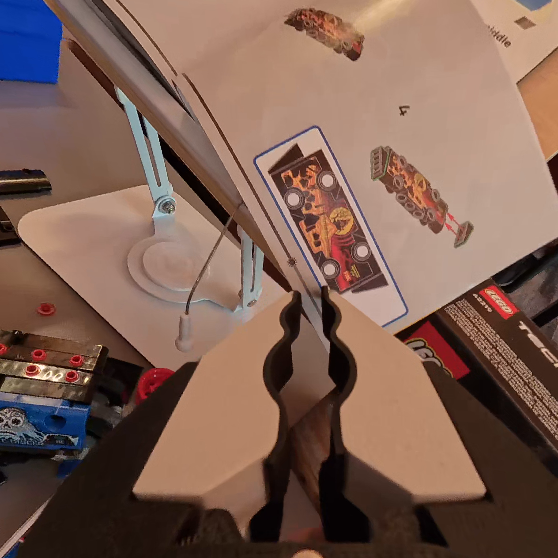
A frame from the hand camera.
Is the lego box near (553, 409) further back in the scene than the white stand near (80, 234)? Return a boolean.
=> false
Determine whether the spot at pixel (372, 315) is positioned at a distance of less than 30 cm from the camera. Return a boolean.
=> true
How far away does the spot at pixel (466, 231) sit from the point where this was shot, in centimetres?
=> 15.5 cm
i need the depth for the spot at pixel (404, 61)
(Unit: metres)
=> 0.157 m
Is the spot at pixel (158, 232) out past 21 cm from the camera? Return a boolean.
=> true
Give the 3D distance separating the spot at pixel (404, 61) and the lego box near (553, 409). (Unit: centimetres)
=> 16.2 cm
